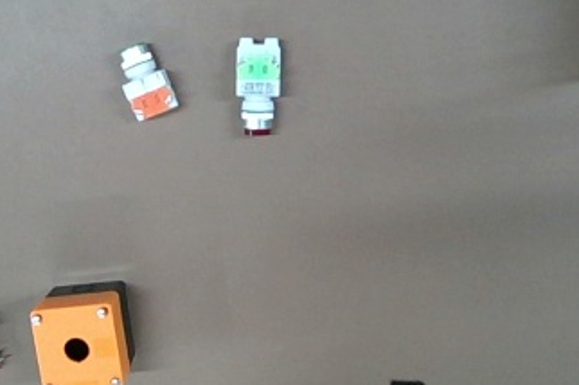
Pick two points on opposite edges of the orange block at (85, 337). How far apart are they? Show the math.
True span: about 8.1 cm
Edge pixels: (35, 343), (130, 333)
Span in the image = sqrt((130 - 35)^2 + (343 - 333)^2) = 96 px
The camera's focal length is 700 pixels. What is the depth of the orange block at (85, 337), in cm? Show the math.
Distance from the camera = focal length * true span / span in the image = 700 * 8.1 / 96 = 59.1 cm
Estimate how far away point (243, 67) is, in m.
0.589
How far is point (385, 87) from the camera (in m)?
0.612
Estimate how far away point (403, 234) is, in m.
0.630
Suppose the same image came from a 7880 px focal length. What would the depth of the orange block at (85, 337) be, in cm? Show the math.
Distance from the camera = focal length * true span / span in the image = 7880 * 8.1 / 96 = 664.9 cm
